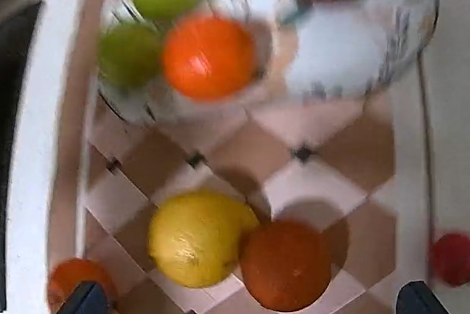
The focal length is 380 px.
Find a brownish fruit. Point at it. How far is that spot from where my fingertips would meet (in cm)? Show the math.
Where the fingertips would meet: pixel (254, 284), depth ≈ 12.9 cm
Brownish fruit: pixel (286, 265), depth ≈ 19.8 cm
Ahead = object depth - fingertip depth = 19.8 - 12.9 = 6.9 cm
Right of the fingertips ≈ 1.7 cm
Down from the fingertips ≈ 0.9 cm
Total distance = √(ahead² + right² + down²) = √(6.9² + 1.7² + 0.9²) = 7.2 cm
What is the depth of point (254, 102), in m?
0.250
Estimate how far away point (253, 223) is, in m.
0.238
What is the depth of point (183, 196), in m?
0.228
